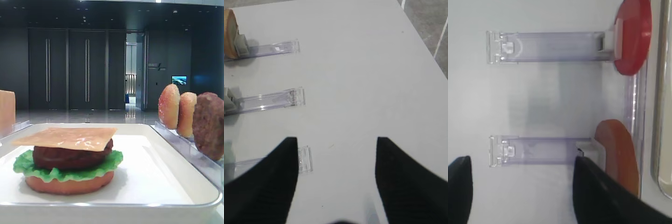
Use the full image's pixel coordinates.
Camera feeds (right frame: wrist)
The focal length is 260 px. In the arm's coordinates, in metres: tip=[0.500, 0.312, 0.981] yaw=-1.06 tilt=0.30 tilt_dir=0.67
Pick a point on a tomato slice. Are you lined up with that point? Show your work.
Tomato slice: pixel (632, 33)
Spot straight below the gripper: (528, 116)
Gap right in the image ~ 0.099 m
Gap up in the image ~ 0.087 m
Image right, in the arm's axes = (cos(yaw), sin(yaw)) = (cos(-1.06), sin(-1.06)) = (0.489, -0.872)
Image up, in the arm's axes = (-sin(yaw), cos(yaw)) = (0.872, 0.489)
Move = gap right * image right + gap up * image up = 0.099 * (0.489, -0.872) + 0.087 * (0.872, 0.489) = (0.124, -0.044) m
Target = tip + move = (0.500, 0.312) + (0.124, -0.044) = (0.624, 0.268) m
Distance to move = sqrt(0.124**2 + (-0.044)**2) = 0.132 m
Lined up (within 0.02 m)? 0.132 >= 0.02, so no
